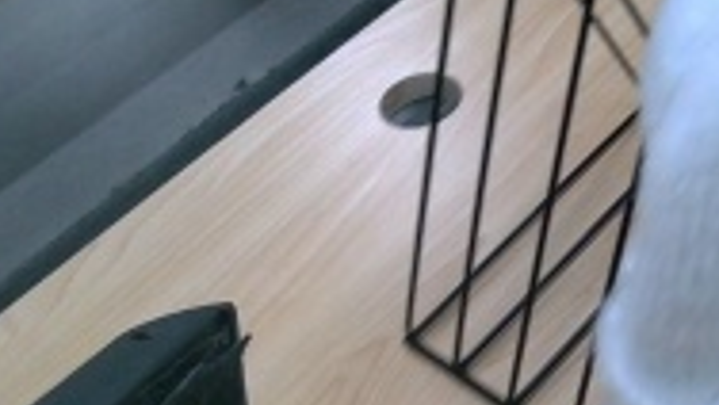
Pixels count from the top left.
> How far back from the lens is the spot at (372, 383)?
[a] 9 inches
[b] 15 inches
[b] 15 inches
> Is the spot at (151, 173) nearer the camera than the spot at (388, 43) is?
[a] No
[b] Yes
[a] No
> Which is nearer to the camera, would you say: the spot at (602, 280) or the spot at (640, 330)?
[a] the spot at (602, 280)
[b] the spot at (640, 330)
[b] the spot at (640, 330)
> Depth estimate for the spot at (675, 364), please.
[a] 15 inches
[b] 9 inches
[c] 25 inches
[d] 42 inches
[b] 9 inches
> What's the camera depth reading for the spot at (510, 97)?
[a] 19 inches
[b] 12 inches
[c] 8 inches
[a] 19 inches
